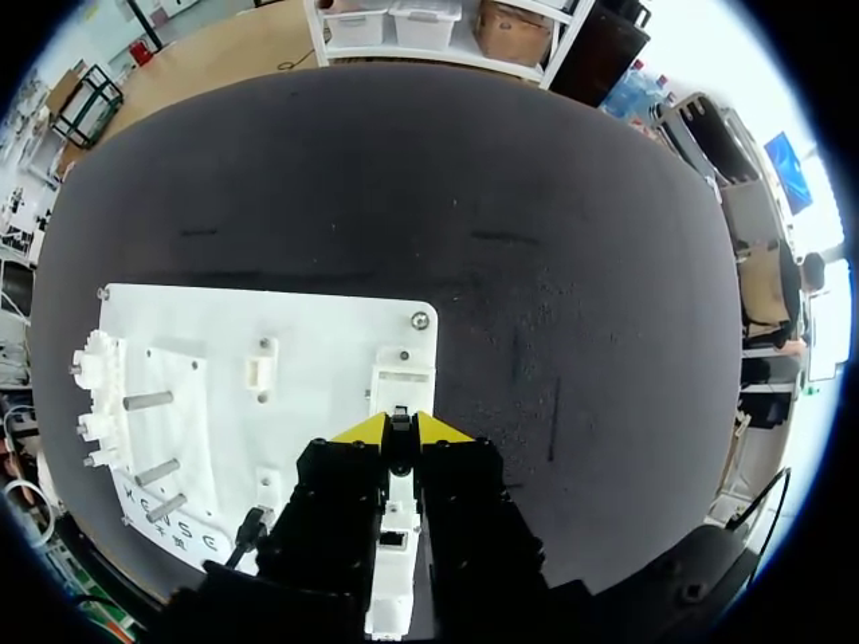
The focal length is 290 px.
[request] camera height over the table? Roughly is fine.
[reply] It's 16 cm up.
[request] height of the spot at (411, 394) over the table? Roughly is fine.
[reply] It's 3 cm up.
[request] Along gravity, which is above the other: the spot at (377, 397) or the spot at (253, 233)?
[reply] It's the spot at (377, 397).
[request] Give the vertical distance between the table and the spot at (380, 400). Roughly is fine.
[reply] It's 3 cm up.
